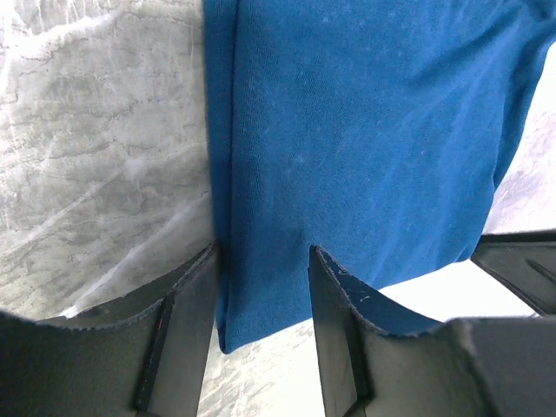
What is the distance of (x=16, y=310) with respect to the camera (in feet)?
0.37

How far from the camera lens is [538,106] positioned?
300 mm

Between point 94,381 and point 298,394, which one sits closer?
point 94,381

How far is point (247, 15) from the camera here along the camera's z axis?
0.12 m

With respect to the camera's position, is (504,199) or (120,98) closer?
(120,98)

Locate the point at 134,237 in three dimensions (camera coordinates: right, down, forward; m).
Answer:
(-0.054, 0.010, 0.129)

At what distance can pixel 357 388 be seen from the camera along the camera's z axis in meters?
0.06

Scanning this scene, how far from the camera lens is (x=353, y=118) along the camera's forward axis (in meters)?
0.15

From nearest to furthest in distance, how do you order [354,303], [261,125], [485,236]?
[354,303] < [261,125] < [485,236]

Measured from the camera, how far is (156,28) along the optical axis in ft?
0.36

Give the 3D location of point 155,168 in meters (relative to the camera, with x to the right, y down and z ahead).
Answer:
(-0.044, -0.015, 0.125)

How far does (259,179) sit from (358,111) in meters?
0.06

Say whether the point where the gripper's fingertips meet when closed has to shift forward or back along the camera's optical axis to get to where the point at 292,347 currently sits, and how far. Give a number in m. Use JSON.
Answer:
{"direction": "forward", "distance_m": 0.062}

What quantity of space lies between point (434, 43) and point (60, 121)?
6.69 inches

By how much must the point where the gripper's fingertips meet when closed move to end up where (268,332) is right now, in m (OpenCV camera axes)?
(0.002, 0.043, 0.021)

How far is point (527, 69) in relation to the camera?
217mm

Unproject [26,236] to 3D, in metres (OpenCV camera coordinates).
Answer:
(-0.081, 0.008, 0.108)

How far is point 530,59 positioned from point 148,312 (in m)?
0.27

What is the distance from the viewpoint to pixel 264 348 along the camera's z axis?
0.643 feet

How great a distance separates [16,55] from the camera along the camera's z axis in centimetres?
9.2

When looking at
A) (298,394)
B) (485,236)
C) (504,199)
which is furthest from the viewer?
(504,199)

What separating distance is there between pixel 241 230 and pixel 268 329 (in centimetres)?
5.9

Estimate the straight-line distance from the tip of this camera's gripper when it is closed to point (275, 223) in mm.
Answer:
13

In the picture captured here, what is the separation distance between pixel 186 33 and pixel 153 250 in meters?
0.08

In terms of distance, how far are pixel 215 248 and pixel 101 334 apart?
8.6 centimetres

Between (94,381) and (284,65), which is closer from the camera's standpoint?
(94,381)

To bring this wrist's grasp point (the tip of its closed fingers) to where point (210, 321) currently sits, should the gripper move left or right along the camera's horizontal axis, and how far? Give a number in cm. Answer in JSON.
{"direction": "left", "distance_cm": 2.0}
